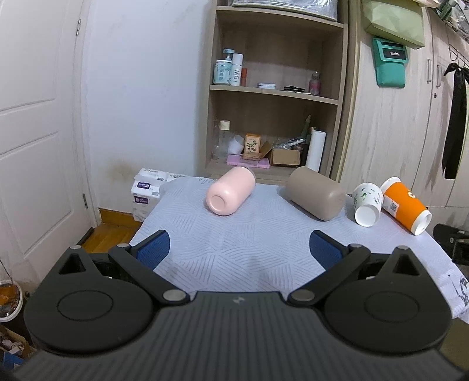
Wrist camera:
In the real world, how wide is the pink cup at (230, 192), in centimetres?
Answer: 6.0 cm
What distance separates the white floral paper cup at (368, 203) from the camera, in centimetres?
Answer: 35.6 cm
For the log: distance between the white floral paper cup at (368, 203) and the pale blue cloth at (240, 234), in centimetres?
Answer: 24.4 cm
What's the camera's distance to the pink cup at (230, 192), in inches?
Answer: 14.1 in
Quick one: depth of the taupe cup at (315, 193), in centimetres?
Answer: 37.6 cm
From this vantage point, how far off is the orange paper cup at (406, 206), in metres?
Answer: 0.362 m
